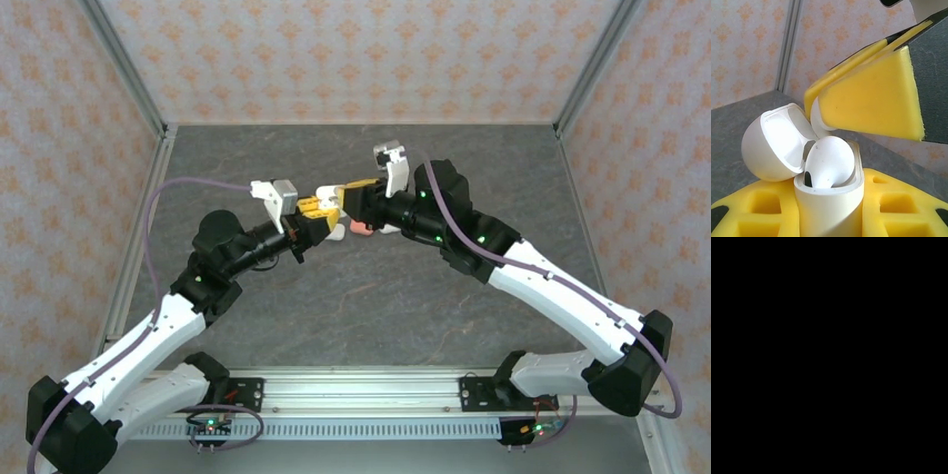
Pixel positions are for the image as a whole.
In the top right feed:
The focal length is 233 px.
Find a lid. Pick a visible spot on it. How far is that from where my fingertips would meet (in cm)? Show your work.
Where the fingertips would meet: at (831, 181), depth ≈ 9.4 cm
Lid: at (775, 142), depth ≈ 6.8 cm
Forward = object depth − fingertip depth = 6.8 − 9.4 = -2.6 cm
Right of the fingertips ≈ -1.7 cm
Down from the fingertips ≈ -2.1 cm
Distance = √(forward² + right² + down²) = √((-2.6)² + (-1.7)² + (-2.1)²) = 3.7 cm
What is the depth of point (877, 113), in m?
0.086
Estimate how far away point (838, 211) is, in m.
0.062
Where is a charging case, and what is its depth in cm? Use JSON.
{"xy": [829, 210], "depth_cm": 6.2}
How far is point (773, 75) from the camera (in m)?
0.927
